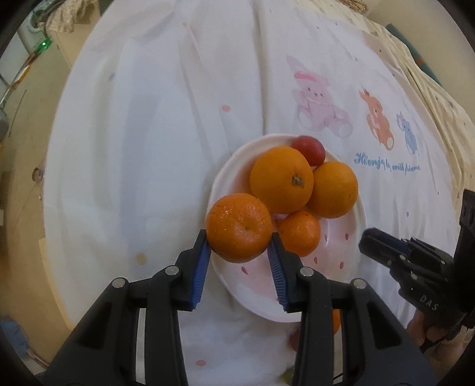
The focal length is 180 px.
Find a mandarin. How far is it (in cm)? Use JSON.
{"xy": [239, 227], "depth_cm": 10.0}
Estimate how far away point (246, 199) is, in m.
0.111
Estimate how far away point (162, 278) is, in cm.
7.0
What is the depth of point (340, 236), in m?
0.201
